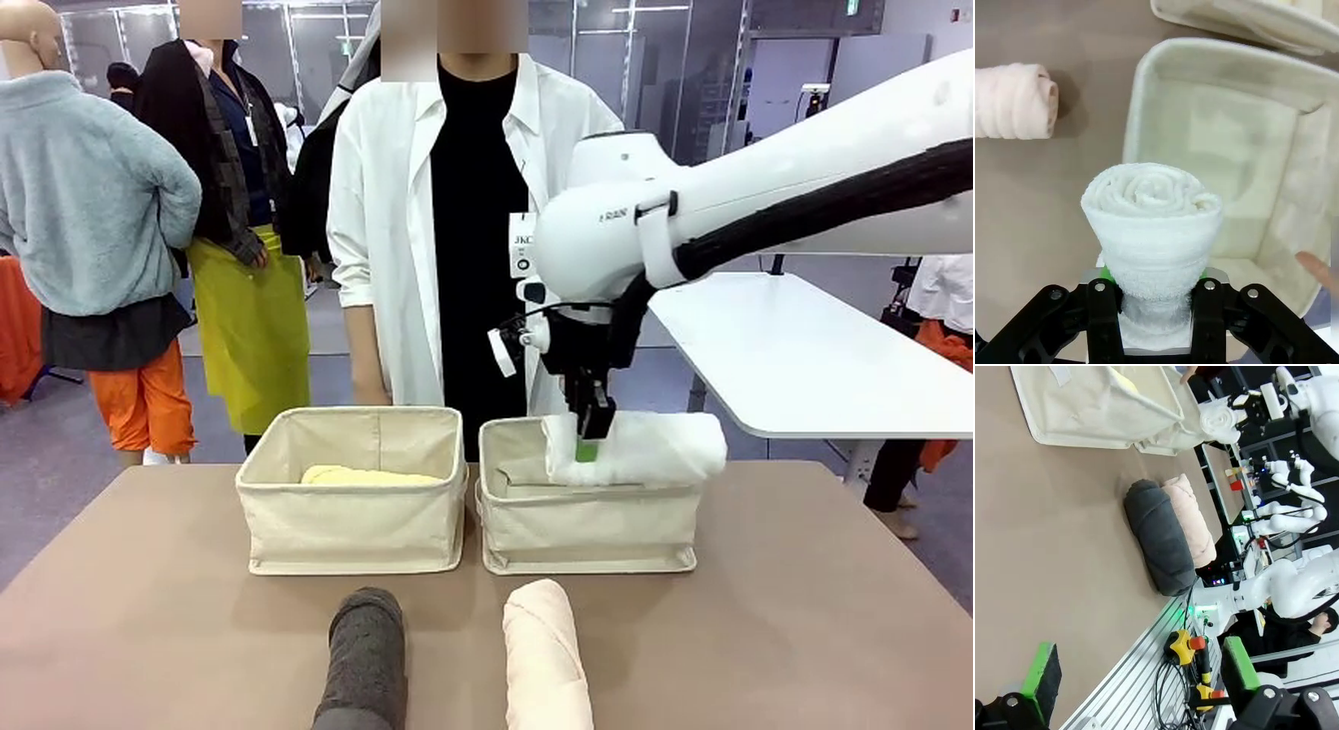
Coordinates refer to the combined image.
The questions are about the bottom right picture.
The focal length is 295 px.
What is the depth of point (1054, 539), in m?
0.34
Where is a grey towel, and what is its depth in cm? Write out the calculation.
Position in the image: (1159, 537)
Endpoints: (1139, 545), (1182, 528)
Size in pixels = sqrt((1182 - 1139)^2 + (545 - 528)^2) = 46 px
Real size ≈ 8.1 cm
Depth = focal length * real size / size in pixels = 295 * 8.1 / 46 = 51.9 cm
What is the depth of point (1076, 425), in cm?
35.0
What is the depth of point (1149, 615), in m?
0.50
